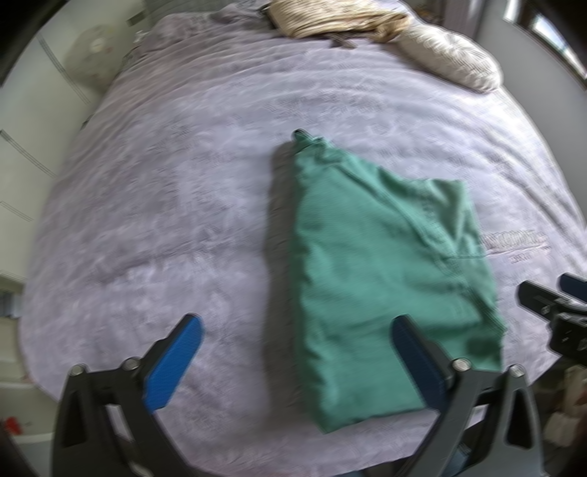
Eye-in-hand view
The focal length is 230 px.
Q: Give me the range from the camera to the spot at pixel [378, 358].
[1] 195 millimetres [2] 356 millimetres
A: 1
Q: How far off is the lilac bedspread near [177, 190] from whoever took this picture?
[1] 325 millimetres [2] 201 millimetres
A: 1
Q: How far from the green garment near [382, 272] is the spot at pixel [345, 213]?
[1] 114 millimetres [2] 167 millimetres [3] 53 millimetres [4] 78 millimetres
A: 4
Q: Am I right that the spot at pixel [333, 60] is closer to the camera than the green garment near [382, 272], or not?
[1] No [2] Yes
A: 1
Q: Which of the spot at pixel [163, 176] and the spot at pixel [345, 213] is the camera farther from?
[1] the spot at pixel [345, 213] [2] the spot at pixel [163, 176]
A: 2
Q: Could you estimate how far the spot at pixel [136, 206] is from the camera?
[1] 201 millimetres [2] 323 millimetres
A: 2
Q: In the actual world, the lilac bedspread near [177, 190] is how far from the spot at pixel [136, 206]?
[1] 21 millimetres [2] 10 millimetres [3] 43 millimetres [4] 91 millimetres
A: 4
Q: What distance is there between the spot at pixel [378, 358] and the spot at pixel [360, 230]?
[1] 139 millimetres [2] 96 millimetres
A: 1
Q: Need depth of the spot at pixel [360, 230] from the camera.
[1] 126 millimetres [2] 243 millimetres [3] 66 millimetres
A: 2
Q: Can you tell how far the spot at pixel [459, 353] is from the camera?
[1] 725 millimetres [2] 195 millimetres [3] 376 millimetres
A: 2
